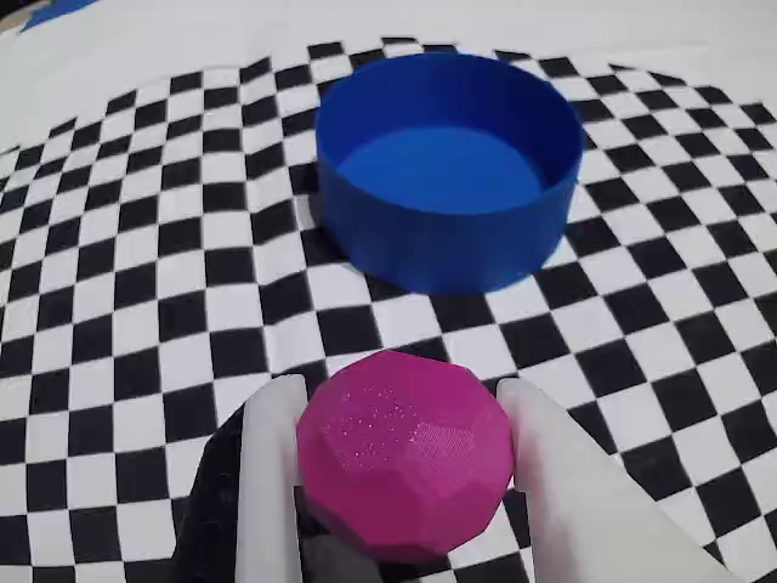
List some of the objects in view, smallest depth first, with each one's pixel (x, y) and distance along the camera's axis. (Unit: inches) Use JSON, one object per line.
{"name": "black white checkered cloth", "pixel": [165, 256], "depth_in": 9.7}
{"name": "blue round container", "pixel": [440, 173], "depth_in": 11.0}

